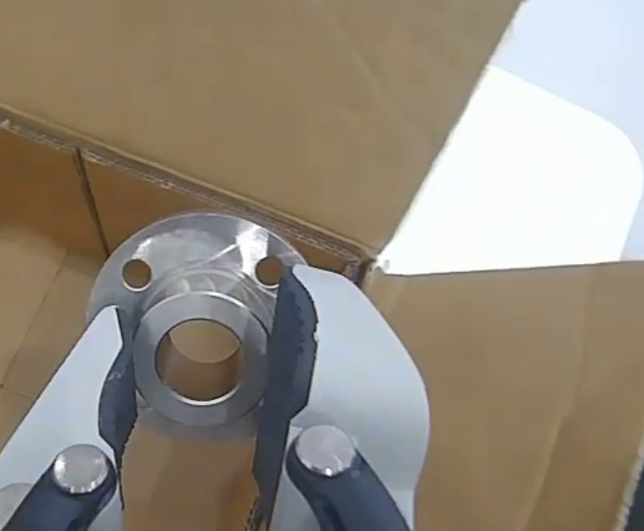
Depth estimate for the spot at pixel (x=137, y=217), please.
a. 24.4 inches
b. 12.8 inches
b

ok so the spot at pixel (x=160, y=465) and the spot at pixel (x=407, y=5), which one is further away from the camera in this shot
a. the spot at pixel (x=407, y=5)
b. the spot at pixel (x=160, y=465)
b

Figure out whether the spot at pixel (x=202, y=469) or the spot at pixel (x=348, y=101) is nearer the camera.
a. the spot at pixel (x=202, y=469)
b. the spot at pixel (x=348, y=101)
b

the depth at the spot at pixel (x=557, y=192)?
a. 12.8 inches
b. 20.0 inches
b

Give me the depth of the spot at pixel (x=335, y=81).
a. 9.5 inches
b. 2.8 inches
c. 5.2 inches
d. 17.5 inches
a

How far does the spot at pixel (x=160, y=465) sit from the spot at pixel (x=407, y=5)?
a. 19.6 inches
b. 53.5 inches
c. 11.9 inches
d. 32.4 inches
c

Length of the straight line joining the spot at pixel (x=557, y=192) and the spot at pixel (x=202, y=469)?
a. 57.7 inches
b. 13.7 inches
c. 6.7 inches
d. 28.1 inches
b

